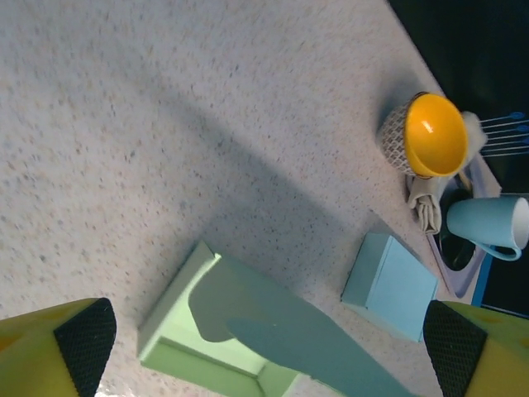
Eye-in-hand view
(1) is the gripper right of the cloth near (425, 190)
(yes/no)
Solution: No.
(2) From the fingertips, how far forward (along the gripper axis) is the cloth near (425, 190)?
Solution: 0.347 m.
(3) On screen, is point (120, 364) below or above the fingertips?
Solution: Below.
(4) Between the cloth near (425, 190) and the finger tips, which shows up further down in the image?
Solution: The finger tips.
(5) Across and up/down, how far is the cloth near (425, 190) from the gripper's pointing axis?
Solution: Right 0.221 m / down 0.125 m.
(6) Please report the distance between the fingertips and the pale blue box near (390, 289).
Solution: 0.384 m.
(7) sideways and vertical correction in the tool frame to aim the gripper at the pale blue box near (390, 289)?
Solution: Right 0.162 m / down 0.229 m.
